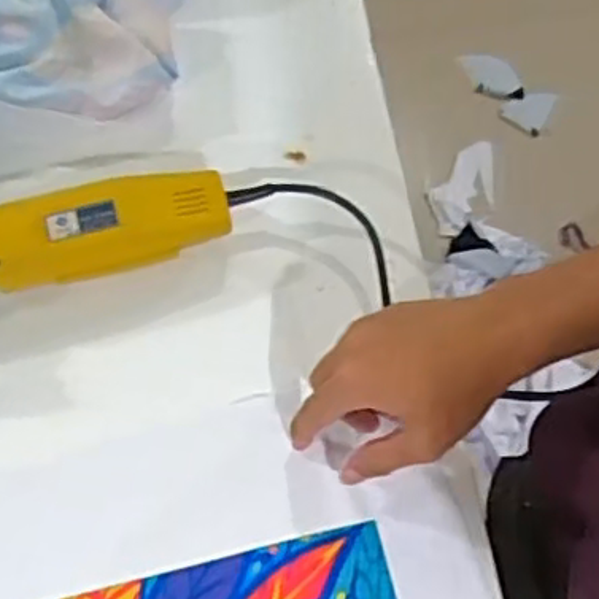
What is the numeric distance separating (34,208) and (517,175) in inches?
44.06

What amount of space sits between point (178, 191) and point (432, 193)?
97.9 cm

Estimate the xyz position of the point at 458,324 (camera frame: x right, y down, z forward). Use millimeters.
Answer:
(86, 13, 501)

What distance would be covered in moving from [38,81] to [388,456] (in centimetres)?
36.7

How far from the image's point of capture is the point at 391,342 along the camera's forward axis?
1.687ft

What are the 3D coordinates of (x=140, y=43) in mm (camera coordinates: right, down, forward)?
(-115, -185, 635)

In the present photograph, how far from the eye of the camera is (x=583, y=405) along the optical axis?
0.579 m

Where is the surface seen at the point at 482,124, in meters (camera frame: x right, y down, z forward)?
(0.315, -0.304, 1.569)

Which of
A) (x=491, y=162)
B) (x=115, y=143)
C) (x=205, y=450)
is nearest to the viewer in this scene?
(x=205, y=450)

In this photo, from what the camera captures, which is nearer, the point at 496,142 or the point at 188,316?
the point at 188,316

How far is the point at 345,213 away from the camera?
2.069 feet

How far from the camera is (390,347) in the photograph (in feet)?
1.682

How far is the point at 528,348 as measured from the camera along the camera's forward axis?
19.22 inches

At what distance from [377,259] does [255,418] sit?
0.460 feet

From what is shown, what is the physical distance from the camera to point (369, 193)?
0.660 metres

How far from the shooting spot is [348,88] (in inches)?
27.27

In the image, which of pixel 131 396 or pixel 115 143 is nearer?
pixel 131 396

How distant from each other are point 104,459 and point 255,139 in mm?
259

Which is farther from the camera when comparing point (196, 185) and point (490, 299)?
point (196, 185)

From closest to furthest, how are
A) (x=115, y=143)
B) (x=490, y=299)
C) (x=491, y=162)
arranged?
(x=490, y=299)
(x=115, y=143)
(x=491, y=162)

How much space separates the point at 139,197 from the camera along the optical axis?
597 millimetres

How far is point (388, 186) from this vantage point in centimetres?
66.4

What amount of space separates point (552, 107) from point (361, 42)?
3.211 ft
